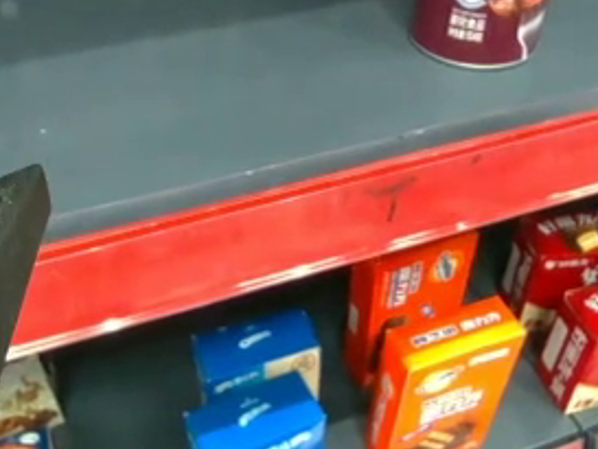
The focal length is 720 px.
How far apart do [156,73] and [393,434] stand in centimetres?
37.1

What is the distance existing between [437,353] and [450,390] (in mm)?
51

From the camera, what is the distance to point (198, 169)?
0.981 feet

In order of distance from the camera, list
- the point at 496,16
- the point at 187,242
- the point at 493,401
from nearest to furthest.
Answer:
the point at 187,242 < the point at 496,16 < the point at 493,401

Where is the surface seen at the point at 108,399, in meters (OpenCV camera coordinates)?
(-0.183, 0.169, 0.680)

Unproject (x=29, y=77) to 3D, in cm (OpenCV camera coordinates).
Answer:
(-13.1, -7.2, 34.6)

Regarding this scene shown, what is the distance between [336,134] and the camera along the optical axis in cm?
31.9

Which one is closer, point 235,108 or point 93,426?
point 235,108

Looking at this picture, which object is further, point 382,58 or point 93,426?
point 93,426

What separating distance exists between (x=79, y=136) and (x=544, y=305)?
0.540 metres

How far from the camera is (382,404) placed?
1.934 feet

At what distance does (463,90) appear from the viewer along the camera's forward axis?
35.0cm

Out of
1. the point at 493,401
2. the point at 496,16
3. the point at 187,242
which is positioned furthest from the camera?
the point at 493,401

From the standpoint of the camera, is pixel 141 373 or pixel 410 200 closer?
pixel 410 200

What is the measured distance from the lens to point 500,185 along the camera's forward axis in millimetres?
337

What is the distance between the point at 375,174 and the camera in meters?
0.309

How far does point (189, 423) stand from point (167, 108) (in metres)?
0.282

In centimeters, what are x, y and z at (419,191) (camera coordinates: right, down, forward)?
(5.3, -1.4, 32.1)

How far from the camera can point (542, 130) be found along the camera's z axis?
337 millimetres

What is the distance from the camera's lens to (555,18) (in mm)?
406

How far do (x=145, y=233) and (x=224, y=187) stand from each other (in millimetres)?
38

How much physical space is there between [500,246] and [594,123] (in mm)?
469

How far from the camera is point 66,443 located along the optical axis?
64.6cm
